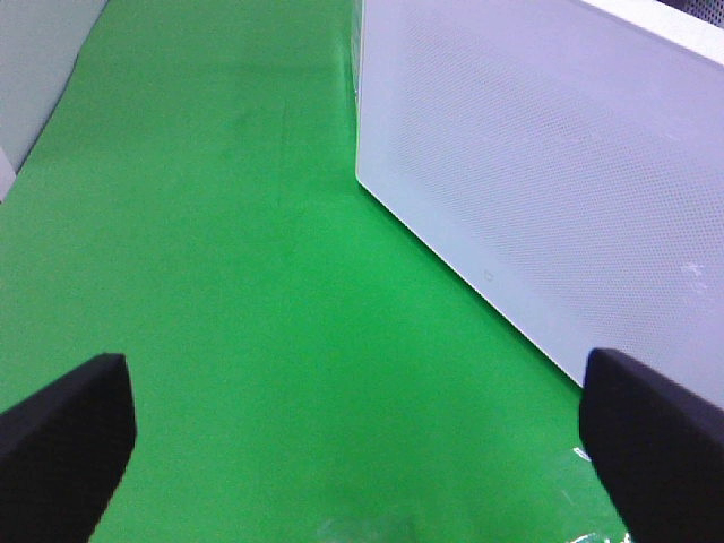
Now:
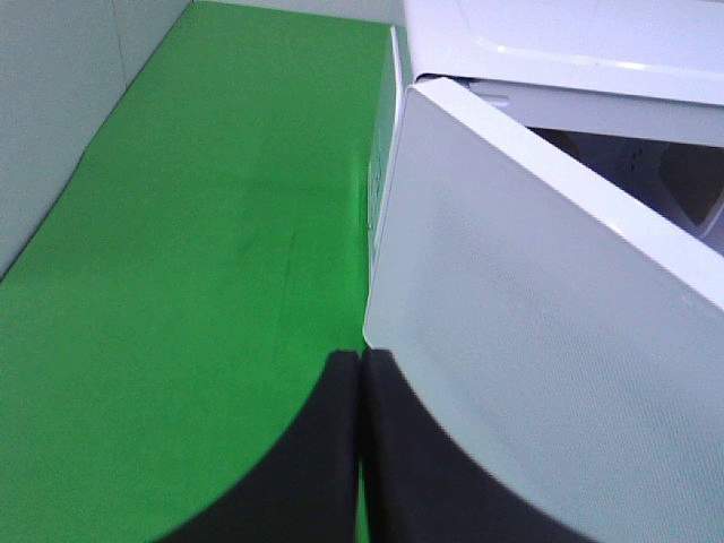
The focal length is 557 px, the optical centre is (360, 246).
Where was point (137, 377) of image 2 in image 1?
[157, 228]
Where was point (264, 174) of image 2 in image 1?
[251, 59]
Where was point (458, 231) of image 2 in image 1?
[427, 37]
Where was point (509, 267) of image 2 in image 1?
[472, 55]
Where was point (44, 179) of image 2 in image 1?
[45, 74]
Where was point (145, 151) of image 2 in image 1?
[135, 48]
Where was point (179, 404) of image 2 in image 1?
[198, 245]
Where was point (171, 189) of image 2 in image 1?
[164, 78]
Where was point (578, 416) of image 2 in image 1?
[538, 176]
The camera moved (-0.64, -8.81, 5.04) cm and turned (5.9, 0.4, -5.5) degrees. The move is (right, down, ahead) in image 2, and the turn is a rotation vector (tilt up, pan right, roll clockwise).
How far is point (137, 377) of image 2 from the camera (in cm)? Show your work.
Same point in image 1: (157, 228)
Lens distortion: small
Corrected for the turn = (157, 228) rotated by (-5.9, -0.4, 5.5) degrees = (152, 266)
Shift in y = 266 - 377 = -111 px
Pixels from centre = 266 - 246 = 20 px
Depth = (focal length * move down - pixels from centre * move ahead) / shift = (557 * (-8.81) - 20 * 5.04) / (-111) = (-4907.17 - 100.8) / (-111) = -5007.97 / (-111) = 45.1 cm
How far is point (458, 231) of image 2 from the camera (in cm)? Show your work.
Same point in image 1: (427, 37)
Lens distortion: small
Corrected for the turn = (427, 37) rotated by (-5.9, -0.4, 5.5) degrees = (437, 107)
Shift in y = 107 - 231 = -124 px
Pixels from centre = 107 - 246 = -139 px
Depth = (focal length * move down - pixels from centre * move ahead) / shift = (557 * (-8.81) - (-139) * 5.04) / (-124) = (-4907.17 - (-700.56)) / (-124) = -4206.61 / (-124) = 33.9 cm
